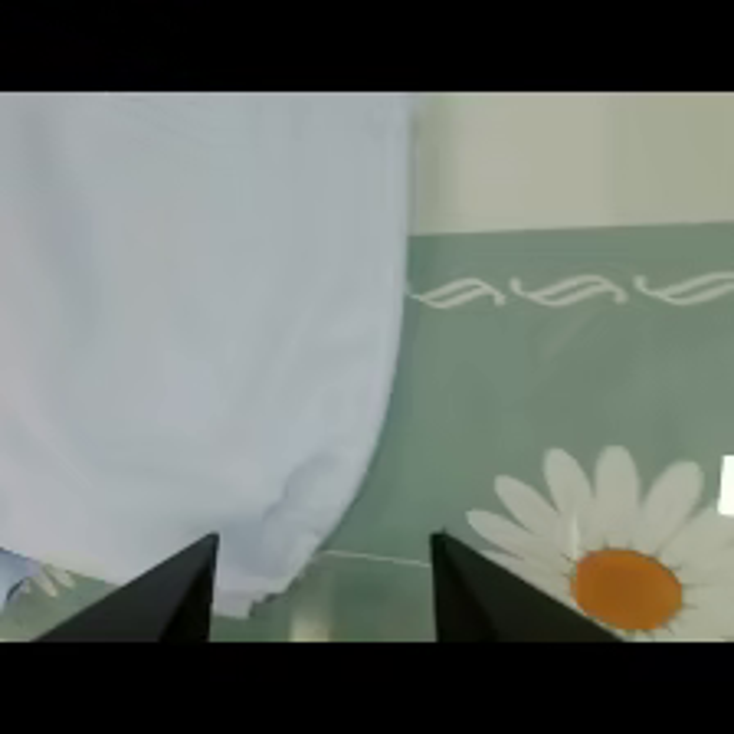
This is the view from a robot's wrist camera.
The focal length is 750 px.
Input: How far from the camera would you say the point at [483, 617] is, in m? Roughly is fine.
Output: It's 0.16 meters away.
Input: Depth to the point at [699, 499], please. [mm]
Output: Maybe 252 millimeters.
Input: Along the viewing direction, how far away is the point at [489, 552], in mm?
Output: Approximately 295 millimeters.
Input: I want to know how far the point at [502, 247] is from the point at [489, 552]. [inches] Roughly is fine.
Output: They're about 5 inches apart.
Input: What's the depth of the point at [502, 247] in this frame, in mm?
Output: It's 232 millimeters away.
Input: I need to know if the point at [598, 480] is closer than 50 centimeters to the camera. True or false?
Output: True.
